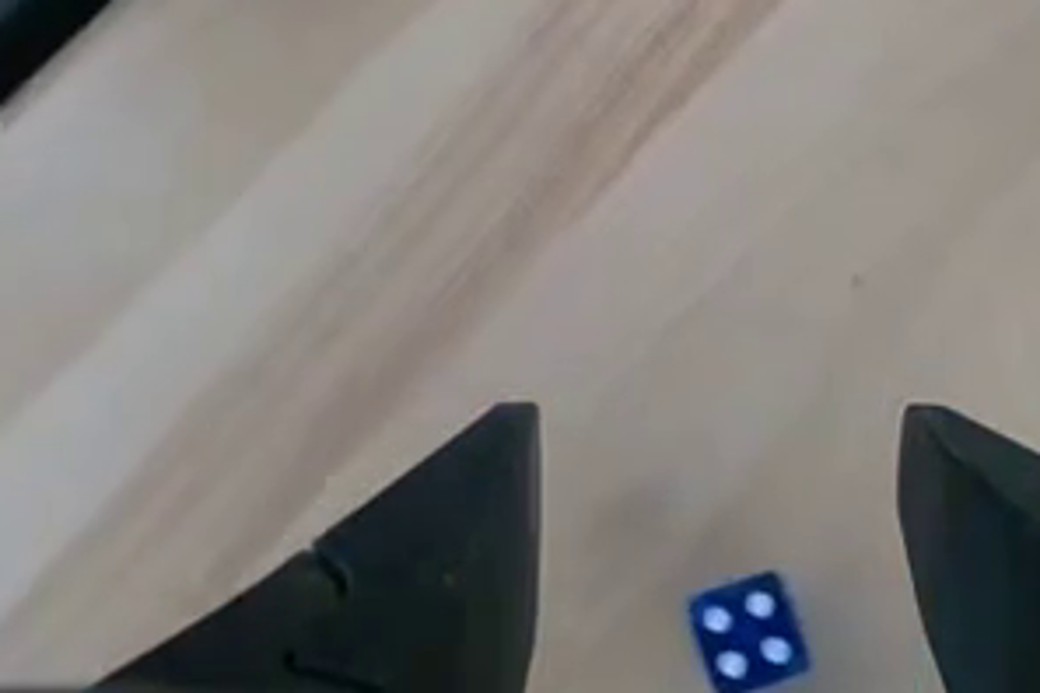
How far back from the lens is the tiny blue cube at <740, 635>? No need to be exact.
6 in
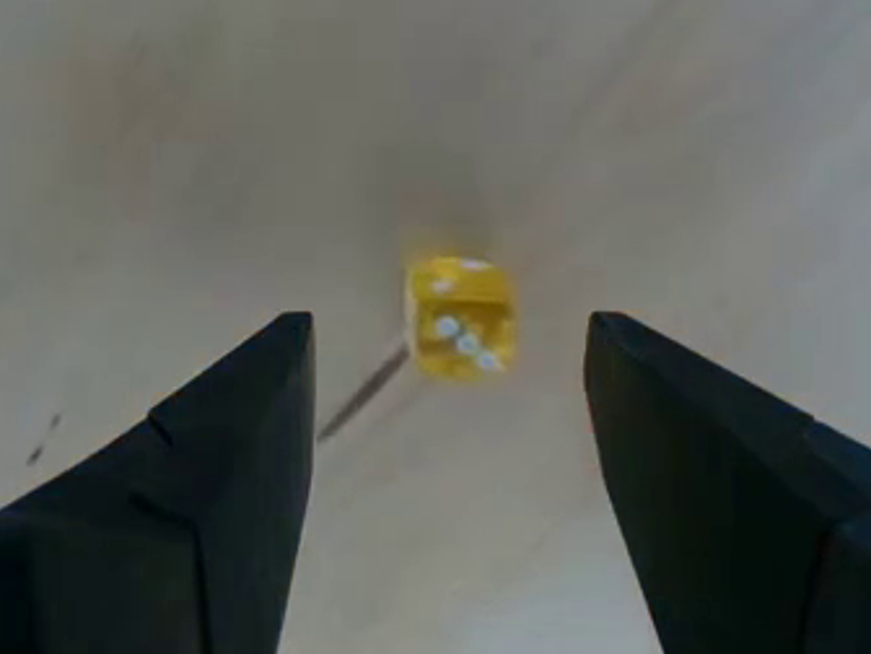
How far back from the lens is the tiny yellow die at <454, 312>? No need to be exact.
5 in
